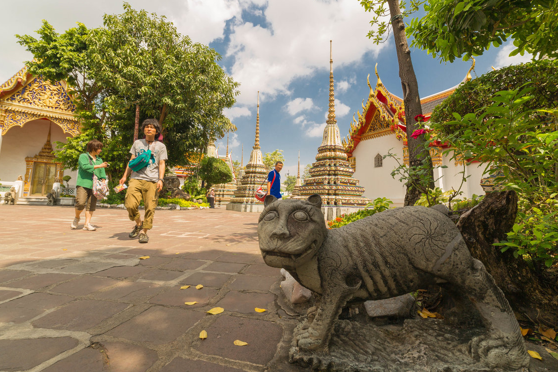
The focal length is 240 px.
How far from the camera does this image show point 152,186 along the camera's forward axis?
4214mm

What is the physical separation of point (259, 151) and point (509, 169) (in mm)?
16468

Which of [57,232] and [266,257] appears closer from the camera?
[266,257]

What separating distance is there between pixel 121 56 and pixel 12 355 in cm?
1391

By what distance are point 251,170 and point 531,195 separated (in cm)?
1576

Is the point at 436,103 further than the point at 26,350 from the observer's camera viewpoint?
Yes

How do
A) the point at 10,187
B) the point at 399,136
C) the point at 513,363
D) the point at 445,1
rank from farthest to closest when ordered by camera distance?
the point at 10,187 → the point at 399,136 → the point at 445,1 → the point at 513,363

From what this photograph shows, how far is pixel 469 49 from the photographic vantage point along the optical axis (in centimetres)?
235

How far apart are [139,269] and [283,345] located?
2.06 meters

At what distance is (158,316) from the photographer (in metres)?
1.70

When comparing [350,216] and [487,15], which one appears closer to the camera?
[487,15]

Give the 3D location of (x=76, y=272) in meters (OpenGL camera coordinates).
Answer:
(-2.11, -0.90, -2.49)

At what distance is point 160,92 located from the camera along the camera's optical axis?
1218cm

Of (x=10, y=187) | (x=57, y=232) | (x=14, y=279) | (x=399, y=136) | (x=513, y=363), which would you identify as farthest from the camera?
(x=10, y=187)

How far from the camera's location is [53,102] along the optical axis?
16.3 metres

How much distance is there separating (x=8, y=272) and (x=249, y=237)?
3493 millimetres

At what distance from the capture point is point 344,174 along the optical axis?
11707 millimetres

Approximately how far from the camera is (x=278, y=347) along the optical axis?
4.56 ft

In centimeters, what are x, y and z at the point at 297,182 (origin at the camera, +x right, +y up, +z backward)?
(362, 80, -5008)

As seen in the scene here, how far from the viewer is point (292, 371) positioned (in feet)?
3.95

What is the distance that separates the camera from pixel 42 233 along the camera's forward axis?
183 inches

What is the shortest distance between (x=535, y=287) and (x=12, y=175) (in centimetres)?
2632

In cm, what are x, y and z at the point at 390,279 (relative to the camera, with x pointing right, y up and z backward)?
(58, -49, -129)
